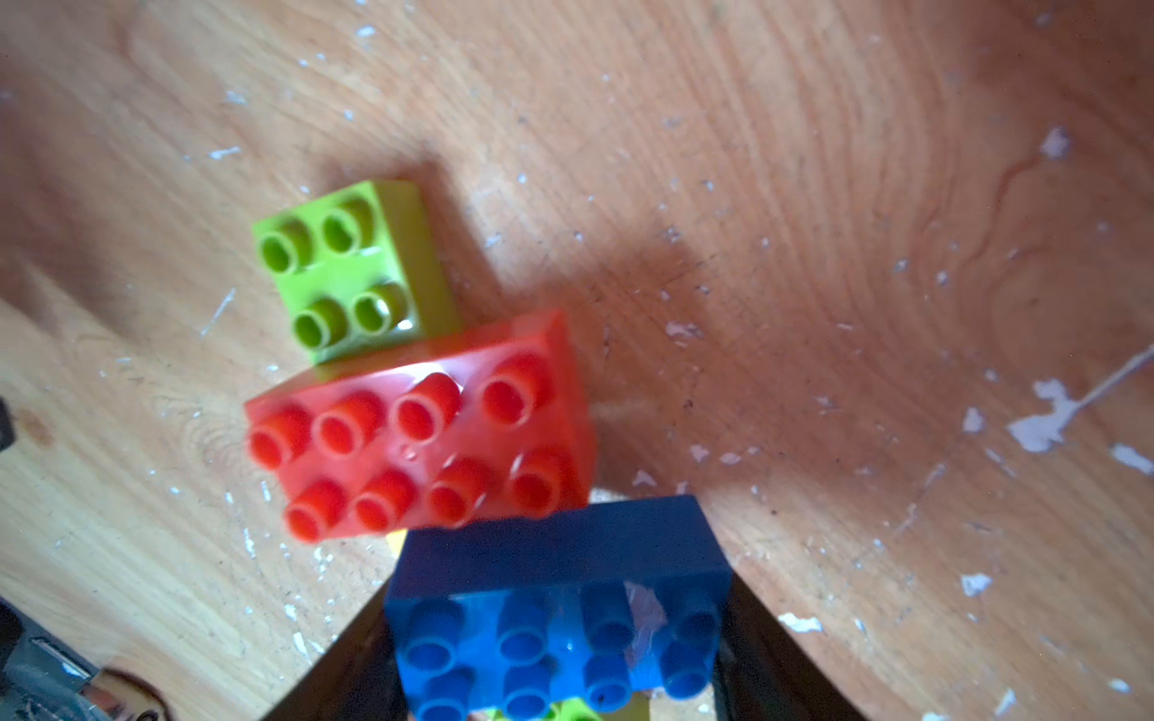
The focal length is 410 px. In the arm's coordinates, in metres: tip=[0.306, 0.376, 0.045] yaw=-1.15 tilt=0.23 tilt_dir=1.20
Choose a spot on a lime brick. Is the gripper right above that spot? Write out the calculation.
Lime brick: at (346, 253)
Where the gripper would land: (568, 582)
Error right in the image ≈ -0.047 m
Error up in the image ≈ 0.069 m
Image right, in the arm's axes = (cos(yaw), sin(yaw)) = (cos(-1.15), sin(-1.15)) = (0.408, -0.913)
Image up, in the arm's axes = (-sin(yaw), cos(yaw)) = (0.913, 0.408)
Move = error right * image right + error up * image up = -0.047 * (0.408, -0.913) + 0.069 * (0.913, 0.408) = (0.044, 0.071) m
New position = tip + move = (0.306, 0.376) + (0.044, 0.071) = (0.350, 0.447) m
Length of the move = sqrt(0.044^2 + 0.071^2) = 0.084 m
Lined up (within 0.02 m)? 0.084 >= 0.02, so no
